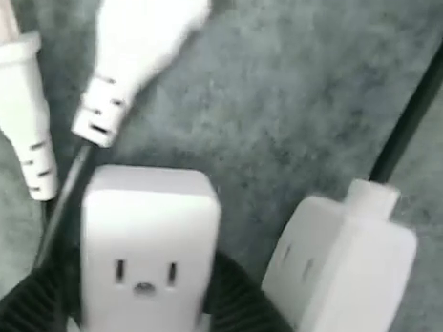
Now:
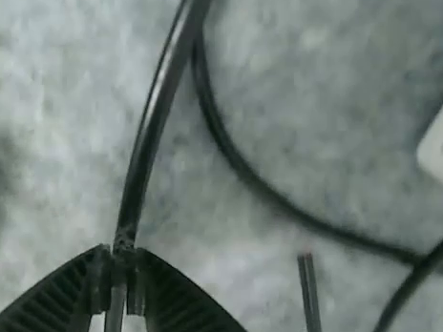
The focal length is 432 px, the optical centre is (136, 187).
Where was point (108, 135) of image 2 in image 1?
out of view
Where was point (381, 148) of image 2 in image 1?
hidden
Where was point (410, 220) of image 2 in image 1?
out of view
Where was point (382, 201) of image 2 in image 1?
out of view
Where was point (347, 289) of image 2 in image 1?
out of view
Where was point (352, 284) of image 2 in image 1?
out of view
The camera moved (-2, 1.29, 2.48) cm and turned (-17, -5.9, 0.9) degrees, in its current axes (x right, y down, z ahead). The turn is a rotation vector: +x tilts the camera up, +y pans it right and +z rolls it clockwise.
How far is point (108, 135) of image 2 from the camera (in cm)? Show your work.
In image 1: out of view, so can't triangulate
Depth by eye ~ 11.9 cm
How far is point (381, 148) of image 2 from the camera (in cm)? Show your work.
In image 1: hidden, so can't triangulate
Depth by eye ~ 11.7 cm
